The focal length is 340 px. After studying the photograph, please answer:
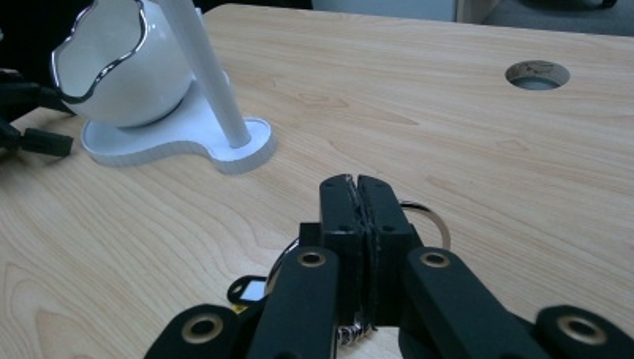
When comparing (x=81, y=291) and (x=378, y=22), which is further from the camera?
(x=378, y=22)

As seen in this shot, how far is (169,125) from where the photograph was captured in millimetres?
345

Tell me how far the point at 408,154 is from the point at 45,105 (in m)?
0.435

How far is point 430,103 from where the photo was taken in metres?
0.303

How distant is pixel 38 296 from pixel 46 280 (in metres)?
0.012

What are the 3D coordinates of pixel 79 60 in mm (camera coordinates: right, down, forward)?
(-244, -122, 355)

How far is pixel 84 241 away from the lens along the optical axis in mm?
275

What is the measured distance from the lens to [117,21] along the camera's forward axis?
0.347 m

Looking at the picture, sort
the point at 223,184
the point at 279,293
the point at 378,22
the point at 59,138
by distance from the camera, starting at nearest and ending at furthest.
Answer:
the point at 279,293 < the point at 223,184 < the point at 59,138 < the point at 378,22

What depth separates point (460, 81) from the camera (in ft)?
1.040

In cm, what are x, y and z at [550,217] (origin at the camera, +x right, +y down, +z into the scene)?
(14.1, 2.3, 20.4)

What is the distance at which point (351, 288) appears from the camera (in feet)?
0.264

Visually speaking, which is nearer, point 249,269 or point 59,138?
point 249,269

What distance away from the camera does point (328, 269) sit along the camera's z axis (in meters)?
0.067

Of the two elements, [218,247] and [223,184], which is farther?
[223,184]

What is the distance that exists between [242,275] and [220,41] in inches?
15.74

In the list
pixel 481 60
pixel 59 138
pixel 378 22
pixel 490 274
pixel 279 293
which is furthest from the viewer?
pixel 378 22

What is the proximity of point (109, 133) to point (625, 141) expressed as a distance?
0.447m

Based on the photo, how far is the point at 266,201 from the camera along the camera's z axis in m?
0.263

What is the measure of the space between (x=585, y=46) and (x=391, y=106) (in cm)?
19.2

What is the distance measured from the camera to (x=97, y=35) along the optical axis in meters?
0.363

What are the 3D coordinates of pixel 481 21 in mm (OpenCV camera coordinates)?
(769, -739, 1588)

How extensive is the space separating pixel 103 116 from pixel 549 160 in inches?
14.52
